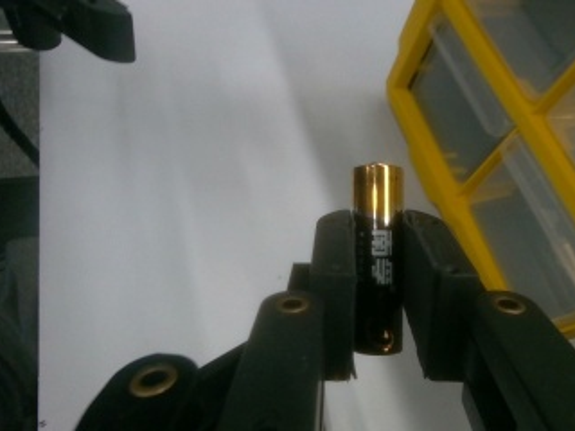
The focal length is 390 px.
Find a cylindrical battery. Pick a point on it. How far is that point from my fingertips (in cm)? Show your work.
Where the fingertips would meet: at (371, 238), depth ≈ 11.2 cm
Cylindrical battery: at (376, 202), depth ≈ 9.9 cm
Ahead = object depth - fingertip depth = 9.9 - 11.2 = -1.3 cm
Right of the fingertips ≈ 0.0 cm
Down from the fingertips ≈ -1.0 cm
Total distance = √(ahead² + right² + down²) = √((-1.3)² + 0.0² + (-1.0)²) = 1.6 cm
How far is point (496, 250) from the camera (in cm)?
29.0
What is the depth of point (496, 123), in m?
0.26
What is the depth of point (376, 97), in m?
0.38
